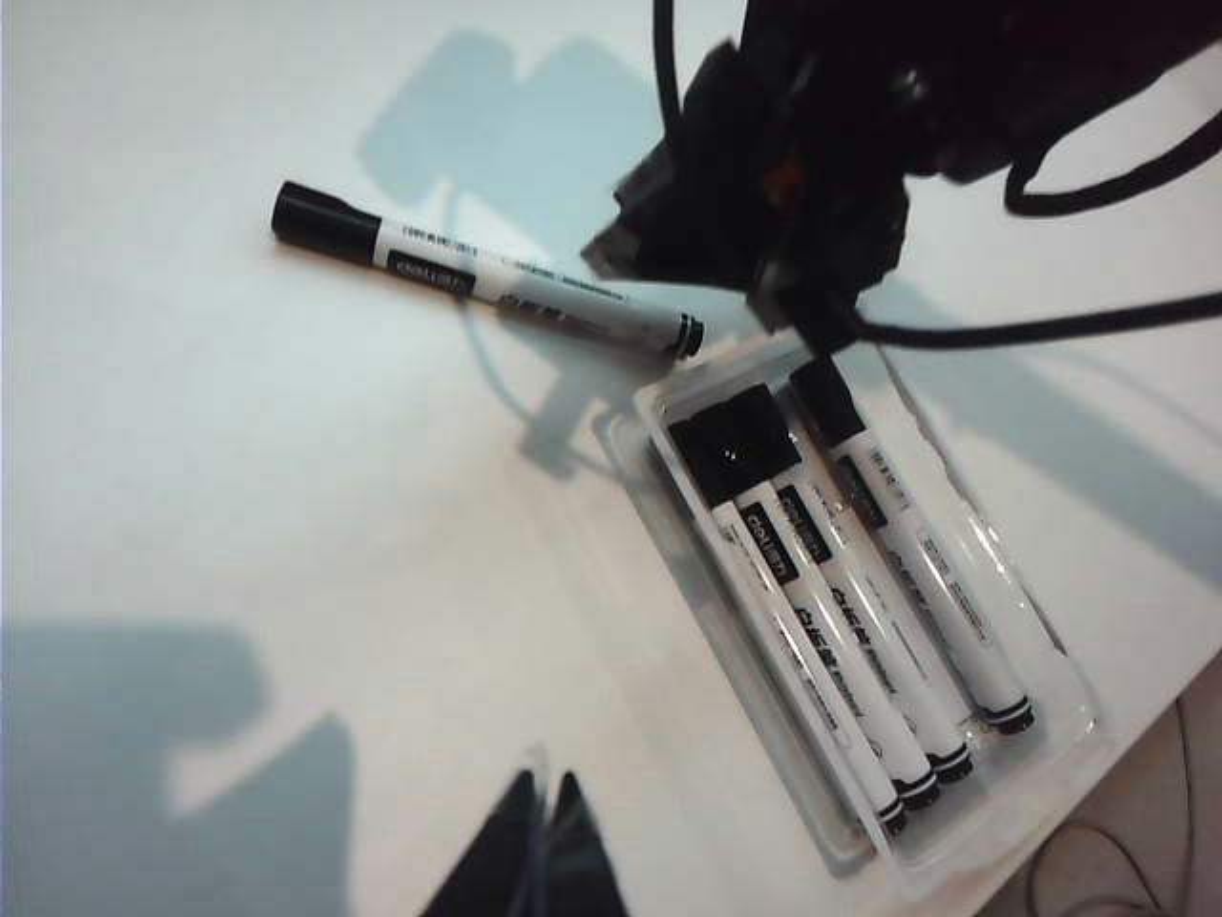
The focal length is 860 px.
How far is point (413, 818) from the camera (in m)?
0.24
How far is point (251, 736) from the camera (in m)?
0.23
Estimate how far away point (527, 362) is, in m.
0.29
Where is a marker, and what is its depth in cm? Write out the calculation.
Pixel: (316, 220)
Endpoints: (275, 207), (697, 348)
Span in the image = sqrt((697 - 275)^2 + (348 - 207)^2) = 445 px
Actual span: about 14.1 cm
Depth = focal length * actual span / span in the image = 860 * 14.1 / 445 = 27.2 cm
